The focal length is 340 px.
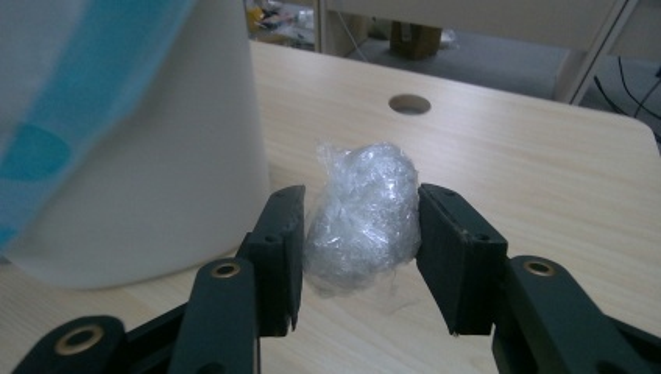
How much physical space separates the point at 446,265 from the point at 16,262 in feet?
0.807

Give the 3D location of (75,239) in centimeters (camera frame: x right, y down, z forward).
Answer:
(-14.4, 3.0, 19.0)

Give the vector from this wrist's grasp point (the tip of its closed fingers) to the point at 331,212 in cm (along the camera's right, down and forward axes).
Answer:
(-0.8, 0.1, -1.7)

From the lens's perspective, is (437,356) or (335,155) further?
(437,356)

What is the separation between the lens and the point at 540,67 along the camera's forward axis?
5.816 ft

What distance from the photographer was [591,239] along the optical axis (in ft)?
0.855

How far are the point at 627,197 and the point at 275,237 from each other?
34.8cm

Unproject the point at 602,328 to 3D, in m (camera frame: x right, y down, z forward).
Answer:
(0.043, 0.022, 0.053)

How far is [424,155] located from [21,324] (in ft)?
1.101

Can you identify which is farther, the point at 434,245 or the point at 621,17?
the point at 621,17

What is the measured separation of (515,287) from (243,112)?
16.5 centimetres

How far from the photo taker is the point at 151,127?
0.162 metres

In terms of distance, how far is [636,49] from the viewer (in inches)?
46.45

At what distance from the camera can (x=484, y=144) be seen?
347 millimetres

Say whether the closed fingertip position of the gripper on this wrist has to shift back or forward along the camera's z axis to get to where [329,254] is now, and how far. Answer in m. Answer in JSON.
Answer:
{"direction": "back", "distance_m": 0.022}

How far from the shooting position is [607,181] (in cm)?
30.6

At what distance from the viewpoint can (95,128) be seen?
0.137 metres

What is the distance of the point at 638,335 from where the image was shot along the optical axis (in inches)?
2.28

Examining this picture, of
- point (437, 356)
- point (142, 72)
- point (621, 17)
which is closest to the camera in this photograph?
point (142, 72)

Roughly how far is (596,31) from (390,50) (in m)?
0.989

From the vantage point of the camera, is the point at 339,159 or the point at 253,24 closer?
the point at 339,159

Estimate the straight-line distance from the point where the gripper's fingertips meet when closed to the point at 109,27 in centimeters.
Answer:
10.5

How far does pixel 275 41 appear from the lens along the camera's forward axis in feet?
6.654

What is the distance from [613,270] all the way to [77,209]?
0.345 meters

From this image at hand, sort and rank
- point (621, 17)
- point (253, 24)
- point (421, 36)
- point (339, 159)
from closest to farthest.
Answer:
1. point (339, 159)
2. point (621, 17)
3. point (421, 36)
4. point (253, 24)

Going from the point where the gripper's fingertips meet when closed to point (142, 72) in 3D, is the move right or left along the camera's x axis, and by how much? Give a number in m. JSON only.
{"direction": "left", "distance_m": 0.082}

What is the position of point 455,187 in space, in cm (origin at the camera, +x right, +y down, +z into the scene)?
(11.2, 0.1, 30.2)
